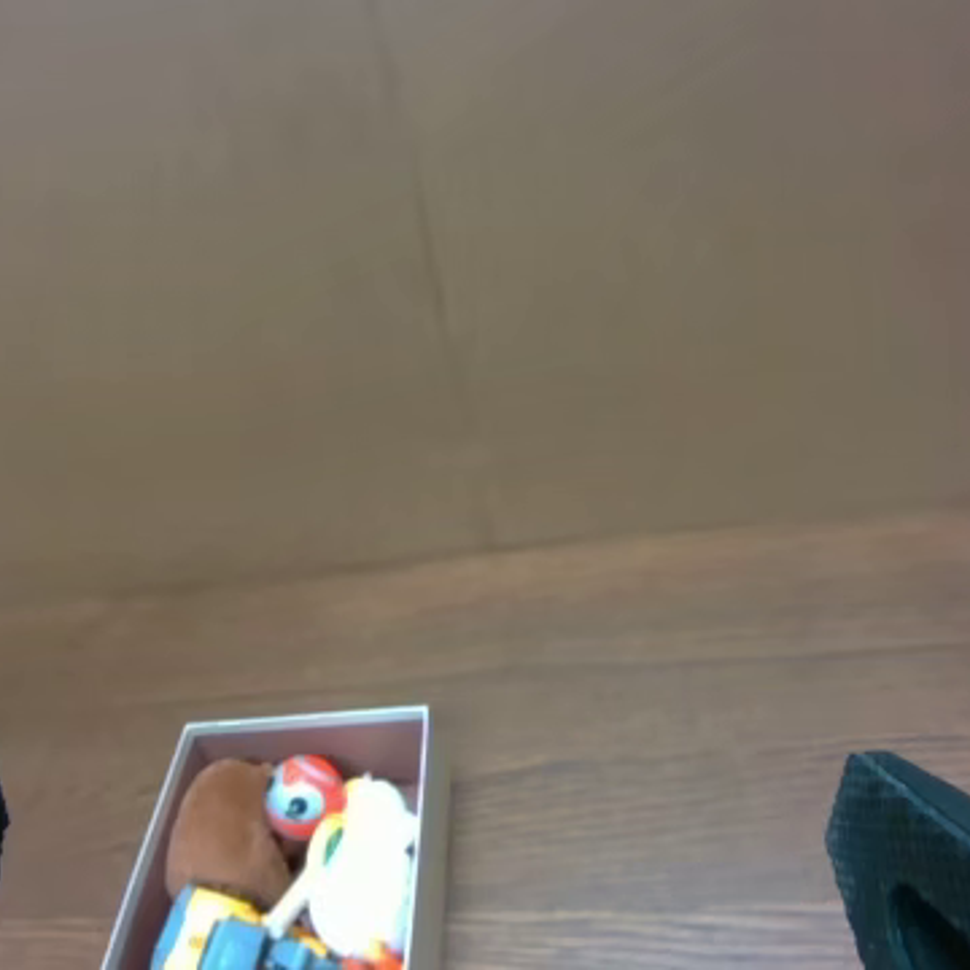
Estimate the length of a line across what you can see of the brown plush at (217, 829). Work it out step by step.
Real size ≈ 7.1 cm
Endpoints: (175, 823), (276, 838)
Size in the image = √((276 - 175)² + (838 - 823)²) = 102 px
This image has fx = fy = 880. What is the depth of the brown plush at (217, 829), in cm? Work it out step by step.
Distance from the camera = focal length × real size / size in the image = 880 × 7.1 / 102 = 61.3 cm
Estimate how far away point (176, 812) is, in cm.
62.1
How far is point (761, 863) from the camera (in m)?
0.578
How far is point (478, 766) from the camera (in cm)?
68.9
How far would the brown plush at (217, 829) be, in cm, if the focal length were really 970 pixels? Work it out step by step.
Distance from the camera = focal length × real size / size in the image = 970 × 7.1 / 102 = 67.5 cm
